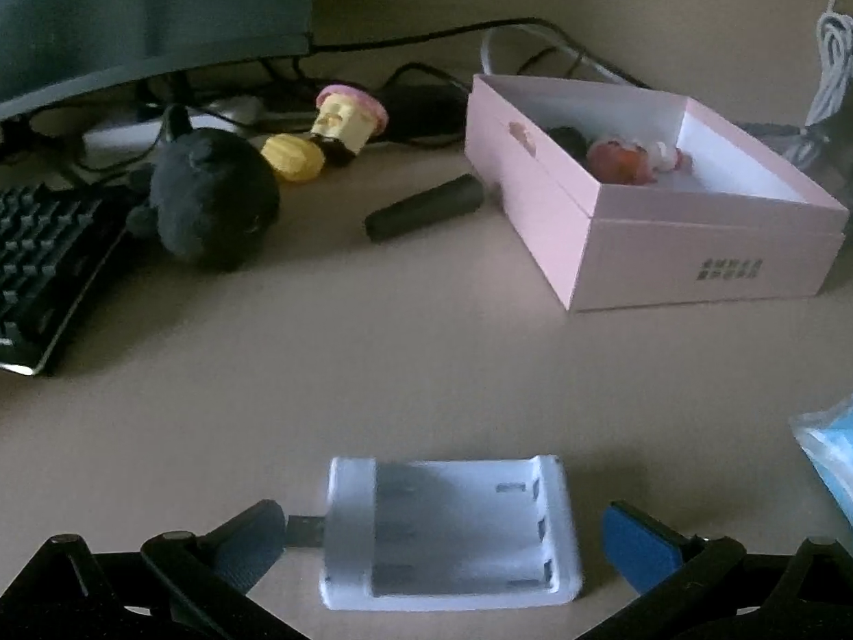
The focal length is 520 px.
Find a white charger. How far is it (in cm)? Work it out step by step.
Pixel: (451, 536)
Endpoints: (322, 535), (575, 533)
Span in the image = √((575 − 322)² + (535 − 533)²) = 253 px
Actual span ≈ 7.2 cm
Depth = focal length × actual span / span in the image = 520 × 7.2 / 253 = 14.8 cm
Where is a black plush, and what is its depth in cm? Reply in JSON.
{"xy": [211, 200], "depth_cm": 21.6}
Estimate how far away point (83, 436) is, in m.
0.179
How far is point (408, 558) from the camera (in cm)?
13.7
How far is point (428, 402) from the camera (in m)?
0.202
